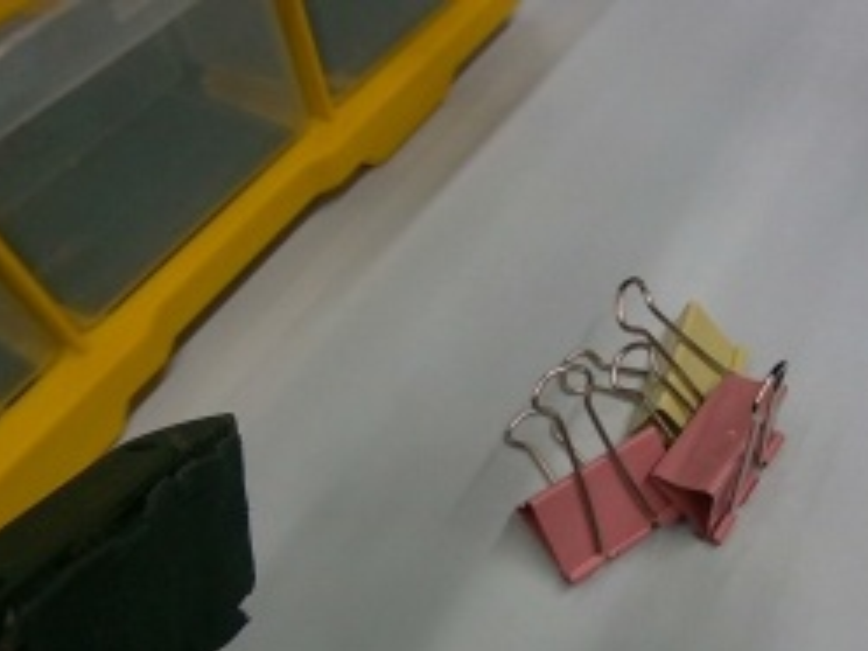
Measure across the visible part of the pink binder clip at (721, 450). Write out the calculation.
Real size ≈ 4.5 cm
Edges: (685, 513), (765, 378)
Size in pixels = √((765 − 685)² + (513 − 378)²) = 157 px
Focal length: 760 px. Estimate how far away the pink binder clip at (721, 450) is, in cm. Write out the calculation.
Depth = focal length × real size / size in pixels = 760 × 4.5 / 157 = 21.8 cm
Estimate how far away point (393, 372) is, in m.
0.25
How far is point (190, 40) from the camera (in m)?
0.22
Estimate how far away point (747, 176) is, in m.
0.29
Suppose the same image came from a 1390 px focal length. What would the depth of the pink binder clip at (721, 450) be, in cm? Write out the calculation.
Depth = focal length × real size / size in pixels = 1390 × 4.5 / 157 = 39.8 cm
